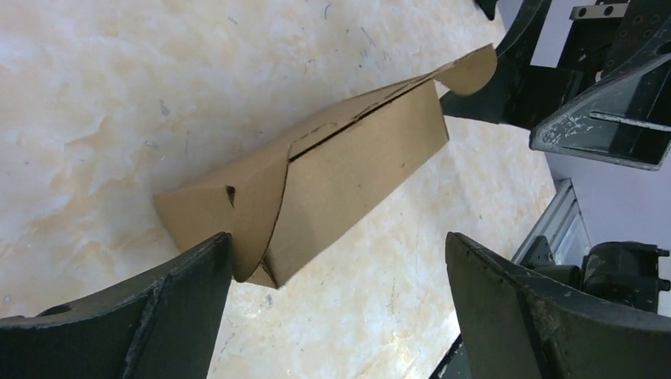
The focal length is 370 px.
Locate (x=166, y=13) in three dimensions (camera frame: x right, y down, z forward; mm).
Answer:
(-110, -115, 240)

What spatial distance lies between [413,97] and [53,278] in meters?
0.22

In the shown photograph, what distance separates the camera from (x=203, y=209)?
0.566ft

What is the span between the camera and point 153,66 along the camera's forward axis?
0.751ft

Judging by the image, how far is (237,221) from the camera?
144 mm

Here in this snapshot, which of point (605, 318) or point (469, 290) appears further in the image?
point (469, 290)

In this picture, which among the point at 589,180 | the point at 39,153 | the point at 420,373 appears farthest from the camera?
the point at 589,180

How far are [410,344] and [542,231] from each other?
36.8 cm

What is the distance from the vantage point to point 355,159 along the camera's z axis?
0.18 meters

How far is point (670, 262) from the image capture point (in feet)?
1.29

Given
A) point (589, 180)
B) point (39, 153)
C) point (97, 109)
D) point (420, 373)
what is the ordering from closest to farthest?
point (39, 153)
point (97, 109)
point (420, 373)
point (589, 180)

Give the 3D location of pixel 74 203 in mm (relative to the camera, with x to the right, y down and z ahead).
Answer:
(-137, 7, 191)

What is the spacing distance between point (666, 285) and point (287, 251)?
1.433 ft

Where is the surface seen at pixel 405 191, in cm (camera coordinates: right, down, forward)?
(7.1, 0.2, 37.4)

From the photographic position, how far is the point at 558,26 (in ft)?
2.04

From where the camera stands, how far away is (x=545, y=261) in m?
0.56

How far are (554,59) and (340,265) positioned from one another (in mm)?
590

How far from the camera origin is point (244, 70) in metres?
0.27

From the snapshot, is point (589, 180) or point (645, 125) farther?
point (589, 180)

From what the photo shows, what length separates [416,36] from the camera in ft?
1.42

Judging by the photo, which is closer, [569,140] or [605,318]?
[605,318]

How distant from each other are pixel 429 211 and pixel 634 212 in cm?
52.9

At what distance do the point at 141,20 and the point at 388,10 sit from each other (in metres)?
0.27
